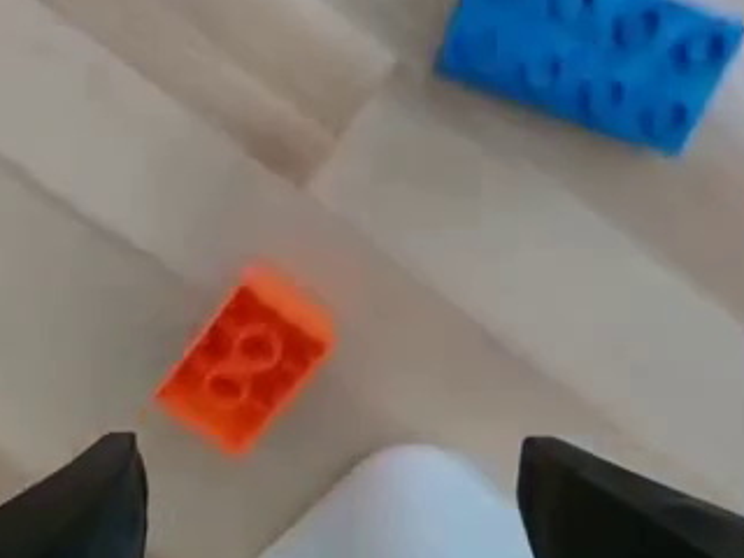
<question>Length of the small orange block in cm? Roughly is fine.</question>
<answer>5 cm</answer>
<question>The small orange block width in cm? Roughly is fine.</question>
<answer>3 cm</answer>
<question>For this image, determine the depth of the small orange block. In cm, please. Roughly is fine.</question>
<answer>22 cm</answer>
